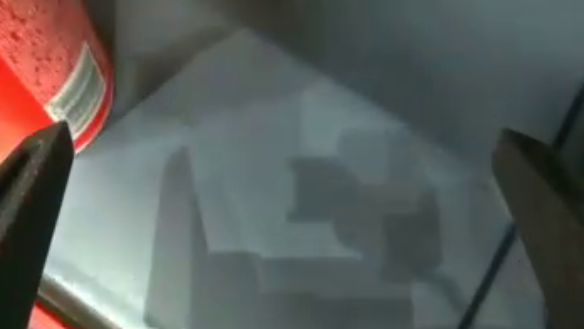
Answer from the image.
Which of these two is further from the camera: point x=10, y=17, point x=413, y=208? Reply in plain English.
I think point x=413, y=208.
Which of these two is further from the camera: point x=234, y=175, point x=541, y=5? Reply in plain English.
I think point x=541, y=5.
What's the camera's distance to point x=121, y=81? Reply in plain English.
Roughly 0.224 m from the viewpoint.
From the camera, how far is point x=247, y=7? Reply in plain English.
Looks like 0.242 m.
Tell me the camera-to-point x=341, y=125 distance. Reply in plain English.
Depth: 0.231 m.
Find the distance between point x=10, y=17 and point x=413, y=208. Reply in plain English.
The distance is about 0.160 m.
